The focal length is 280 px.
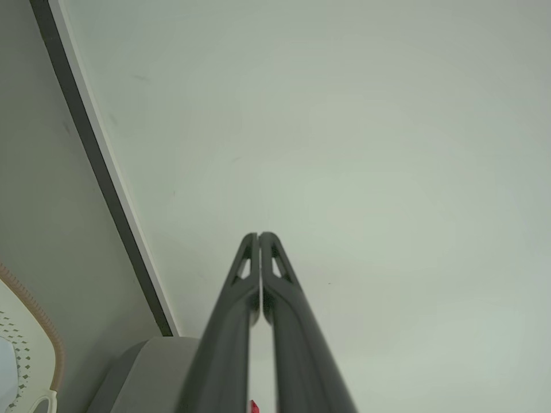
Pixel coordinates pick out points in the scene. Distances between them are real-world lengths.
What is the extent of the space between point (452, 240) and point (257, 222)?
0.52 metres

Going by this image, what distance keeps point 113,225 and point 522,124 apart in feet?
3.35

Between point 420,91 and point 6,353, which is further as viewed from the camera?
point 420,91

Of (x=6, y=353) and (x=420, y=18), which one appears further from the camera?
(x=420, y=18)

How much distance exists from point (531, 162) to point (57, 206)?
1.07 m

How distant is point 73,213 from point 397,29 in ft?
2.58

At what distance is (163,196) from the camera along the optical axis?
0.72 m

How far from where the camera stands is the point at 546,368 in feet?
3.20

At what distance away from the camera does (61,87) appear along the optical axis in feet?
1.95

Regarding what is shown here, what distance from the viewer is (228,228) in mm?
757

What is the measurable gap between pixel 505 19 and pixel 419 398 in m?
1.25

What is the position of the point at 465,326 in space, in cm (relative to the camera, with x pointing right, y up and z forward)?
(60.4, -38.2, 89.5)

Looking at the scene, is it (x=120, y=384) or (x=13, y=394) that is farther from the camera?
(x=120, y=384)

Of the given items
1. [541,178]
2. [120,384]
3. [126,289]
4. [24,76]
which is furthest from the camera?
[126,289]

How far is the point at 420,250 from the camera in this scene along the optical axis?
30.62 inches

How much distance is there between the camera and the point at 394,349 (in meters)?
0.96

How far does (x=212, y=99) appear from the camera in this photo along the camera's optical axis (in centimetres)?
61.0

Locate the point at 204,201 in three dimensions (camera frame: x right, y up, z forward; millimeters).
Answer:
(-186, 12, 721)

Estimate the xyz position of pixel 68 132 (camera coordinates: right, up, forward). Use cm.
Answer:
(-47.9, 17.4, 61.1)

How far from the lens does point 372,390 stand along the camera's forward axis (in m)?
1.07

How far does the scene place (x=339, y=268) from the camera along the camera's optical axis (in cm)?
81.1

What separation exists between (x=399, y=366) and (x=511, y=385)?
17.67 inches

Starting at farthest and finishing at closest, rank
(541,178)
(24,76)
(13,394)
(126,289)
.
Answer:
(126,289), (541,178), (24,76), (13,394)
